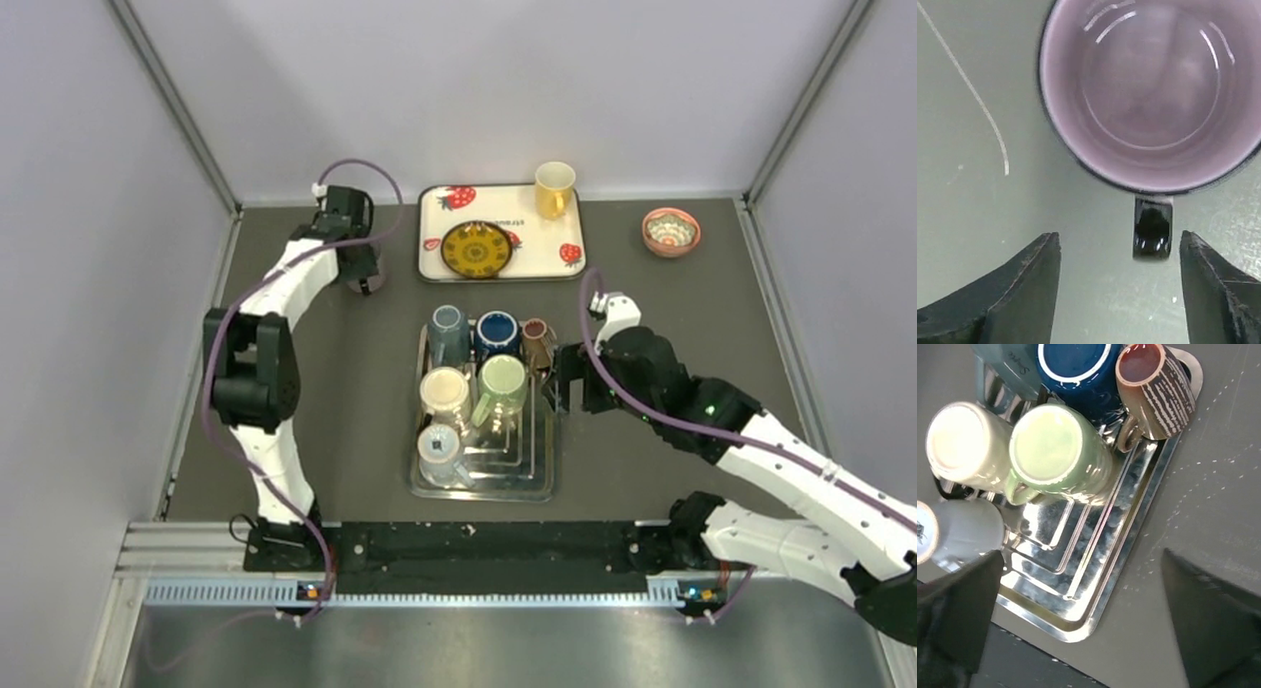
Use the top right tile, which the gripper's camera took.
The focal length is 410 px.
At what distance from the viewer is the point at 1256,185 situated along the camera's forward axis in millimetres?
226

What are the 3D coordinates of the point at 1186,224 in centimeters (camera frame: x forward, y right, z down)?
(23.4, 5.6, 3.0)

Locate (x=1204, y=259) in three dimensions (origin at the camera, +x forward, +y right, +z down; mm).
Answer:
(109, 31, 24)

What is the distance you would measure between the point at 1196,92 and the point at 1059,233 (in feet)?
0.363

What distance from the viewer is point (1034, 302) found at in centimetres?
10.8

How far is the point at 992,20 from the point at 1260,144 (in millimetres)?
156

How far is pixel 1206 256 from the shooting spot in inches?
4.43

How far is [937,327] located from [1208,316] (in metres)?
0.060

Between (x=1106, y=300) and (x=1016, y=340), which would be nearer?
(x=1016, y=340)

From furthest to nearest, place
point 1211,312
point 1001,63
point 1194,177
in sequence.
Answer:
point 1001,63 > point 1194,177 > point 1211,312

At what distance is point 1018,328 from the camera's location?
93mm

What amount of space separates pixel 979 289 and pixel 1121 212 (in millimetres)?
149

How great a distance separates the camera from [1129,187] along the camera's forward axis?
14.9 cm

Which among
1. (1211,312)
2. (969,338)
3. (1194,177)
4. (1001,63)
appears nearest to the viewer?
(969,338)

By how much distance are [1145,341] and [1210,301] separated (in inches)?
6.87

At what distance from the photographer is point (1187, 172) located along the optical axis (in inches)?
6.06

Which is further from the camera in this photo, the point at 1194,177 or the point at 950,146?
the point at 950,146

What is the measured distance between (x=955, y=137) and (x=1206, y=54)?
145mm

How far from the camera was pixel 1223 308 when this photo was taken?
8.0cm

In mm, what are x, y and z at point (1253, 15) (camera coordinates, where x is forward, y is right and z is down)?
(137, 55, -53)

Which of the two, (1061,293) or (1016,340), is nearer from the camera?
(1016,340)

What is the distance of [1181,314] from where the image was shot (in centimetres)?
24.3

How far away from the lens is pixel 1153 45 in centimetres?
21.6
